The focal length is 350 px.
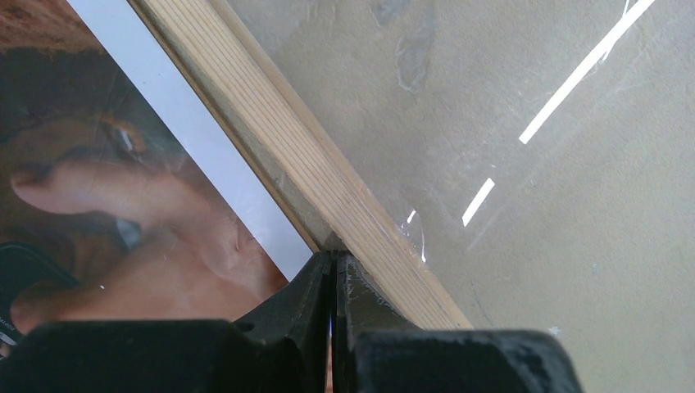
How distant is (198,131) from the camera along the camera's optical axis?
13.0 centimetres

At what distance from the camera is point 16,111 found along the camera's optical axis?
0.123m

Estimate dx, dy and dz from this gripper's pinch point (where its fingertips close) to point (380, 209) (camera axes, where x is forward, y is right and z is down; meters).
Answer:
(0.001, 0.020, -0.021)

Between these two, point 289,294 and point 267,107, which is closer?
point 289,294

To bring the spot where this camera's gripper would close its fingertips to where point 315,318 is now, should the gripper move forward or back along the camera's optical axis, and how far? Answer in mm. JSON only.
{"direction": "back", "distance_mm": 64}

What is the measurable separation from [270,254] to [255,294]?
0.065ft

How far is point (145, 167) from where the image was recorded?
0.431 ft

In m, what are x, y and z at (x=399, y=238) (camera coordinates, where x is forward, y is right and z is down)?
(0.153, 0.020, 0.017)

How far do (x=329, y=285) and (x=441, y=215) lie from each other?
0.063m

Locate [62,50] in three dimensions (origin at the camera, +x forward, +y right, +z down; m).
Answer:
(0.119, -0.099, -0.051)

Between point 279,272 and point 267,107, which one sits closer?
point 267,107

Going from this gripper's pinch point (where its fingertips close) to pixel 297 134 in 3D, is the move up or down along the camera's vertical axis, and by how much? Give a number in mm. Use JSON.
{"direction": "up", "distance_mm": 48}

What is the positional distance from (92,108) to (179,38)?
4.2 centimetres

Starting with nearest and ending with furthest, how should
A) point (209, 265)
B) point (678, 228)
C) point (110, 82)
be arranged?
point (110, 82) → point (209, 265) → point (678, 228)

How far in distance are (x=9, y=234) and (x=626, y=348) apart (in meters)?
0.290

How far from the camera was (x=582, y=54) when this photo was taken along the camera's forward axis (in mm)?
143

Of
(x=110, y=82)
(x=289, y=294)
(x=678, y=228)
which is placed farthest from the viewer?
(x=678, y=228)

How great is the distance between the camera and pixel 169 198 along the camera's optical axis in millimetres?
135

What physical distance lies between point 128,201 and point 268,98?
0.068 m

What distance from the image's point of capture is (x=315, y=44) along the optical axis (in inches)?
5.16

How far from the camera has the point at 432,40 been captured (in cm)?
13.5

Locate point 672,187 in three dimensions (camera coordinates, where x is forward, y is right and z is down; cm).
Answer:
(16.4, 15.1, -0.6)

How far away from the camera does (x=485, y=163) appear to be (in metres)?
0.151

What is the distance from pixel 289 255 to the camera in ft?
0.477

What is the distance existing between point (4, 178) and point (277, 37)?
11.3 centimetres

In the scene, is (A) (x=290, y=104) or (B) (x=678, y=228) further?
(B) (x=678, y=228)

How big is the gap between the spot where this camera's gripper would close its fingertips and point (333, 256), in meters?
0.011
